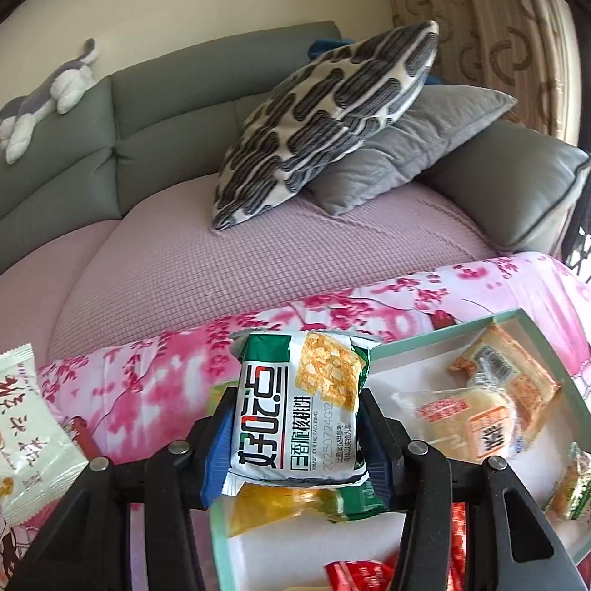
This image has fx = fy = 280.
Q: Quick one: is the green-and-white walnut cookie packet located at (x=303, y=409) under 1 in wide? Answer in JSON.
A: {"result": false}
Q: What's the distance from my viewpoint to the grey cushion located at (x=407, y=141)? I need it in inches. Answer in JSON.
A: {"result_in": 13}
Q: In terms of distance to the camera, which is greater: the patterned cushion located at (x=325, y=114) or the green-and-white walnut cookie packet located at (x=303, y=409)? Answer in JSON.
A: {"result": "patterned cushion"}
